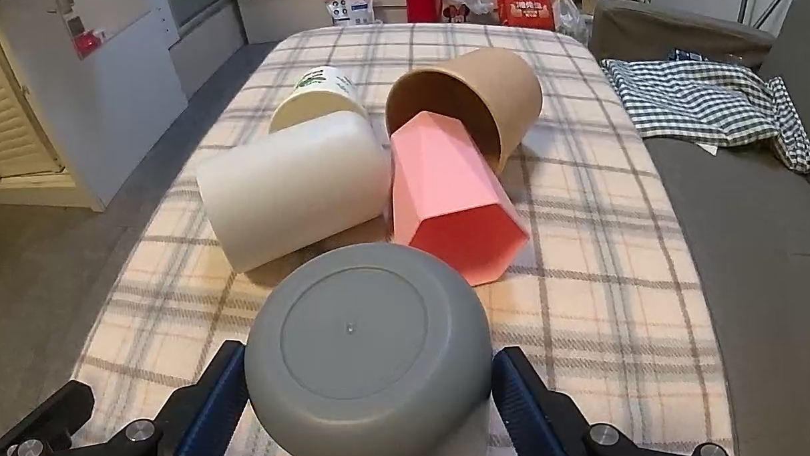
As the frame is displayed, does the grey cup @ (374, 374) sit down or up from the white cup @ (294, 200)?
down
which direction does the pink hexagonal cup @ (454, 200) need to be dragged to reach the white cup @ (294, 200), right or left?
left
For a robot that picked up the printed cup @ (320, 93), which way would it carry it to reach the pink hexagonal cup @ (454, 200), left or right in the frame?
right
